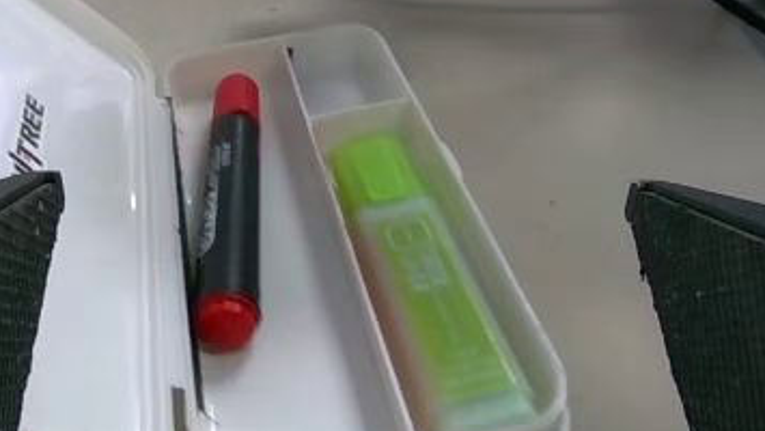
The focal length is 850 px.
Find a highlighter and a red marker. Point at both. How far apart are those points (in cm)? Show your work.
Highlighter: pixel (460, 376), depth ~ 19.5 cm
Red marker: pixel (227, 255), depth ~ 22.9 cm
Offset across the image ~ 6.1 cm
Depth offset = 22.9 - 19.5 = 3.4 cm
Straight-line distance = sqrt(offset across the image**2 + depth offset**2) = sqrt(6.1**2 + 3.4**2) = 7.0 cm
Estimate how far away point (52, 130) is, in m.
0.248
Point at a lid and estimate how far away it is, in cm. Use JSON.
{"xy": [1, 78], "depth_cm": 24.4}
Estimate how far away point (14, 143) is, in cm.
22.7
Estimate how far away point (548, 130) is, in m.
0.297
